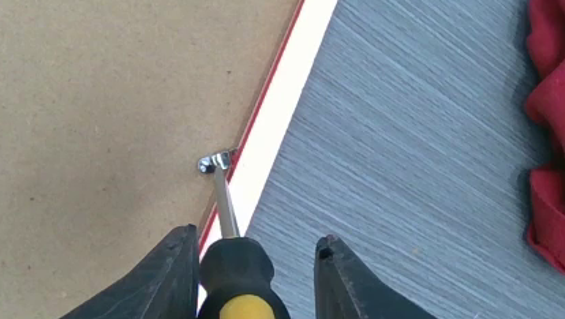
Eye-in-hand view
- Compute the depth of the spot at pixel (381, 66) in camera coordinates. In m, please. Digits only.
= 0.328
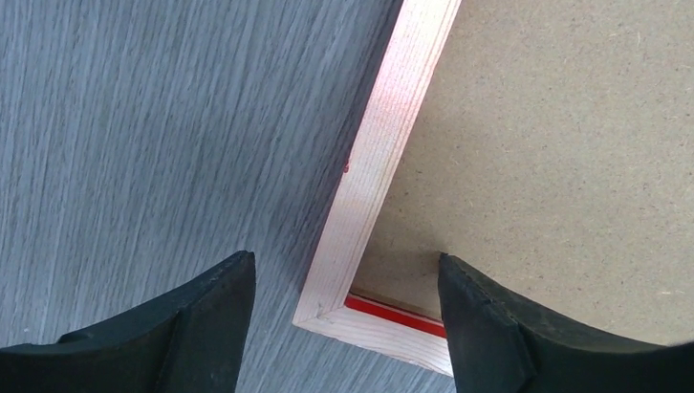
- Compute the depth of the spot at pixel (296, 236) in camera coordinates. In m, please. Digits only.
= 0.160
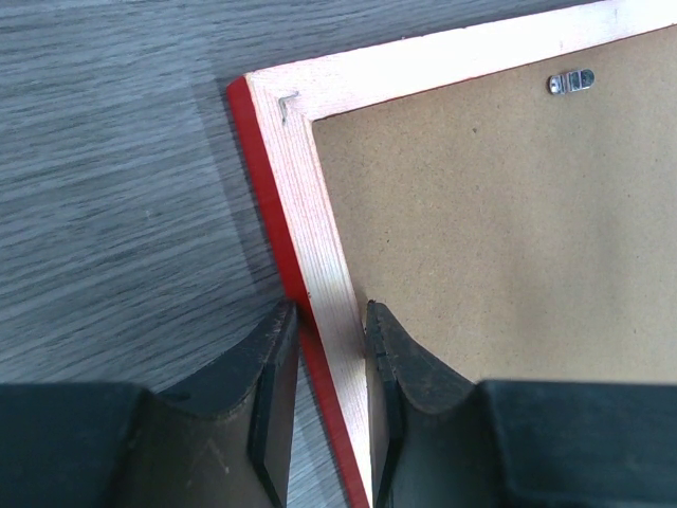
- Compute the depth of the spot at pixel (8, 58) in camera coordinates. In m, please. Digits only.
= 0.108
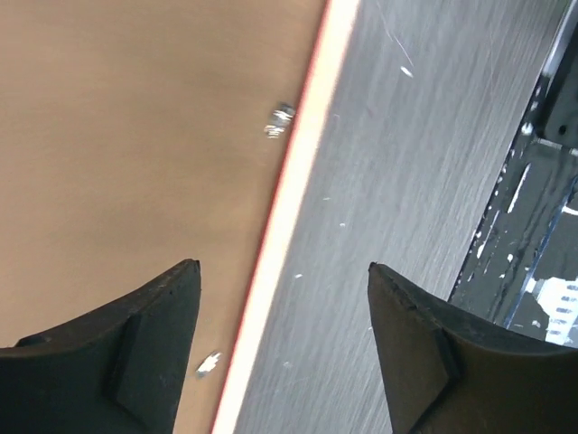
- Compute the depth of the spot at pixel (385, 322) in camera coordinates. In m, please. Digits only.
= 0.119
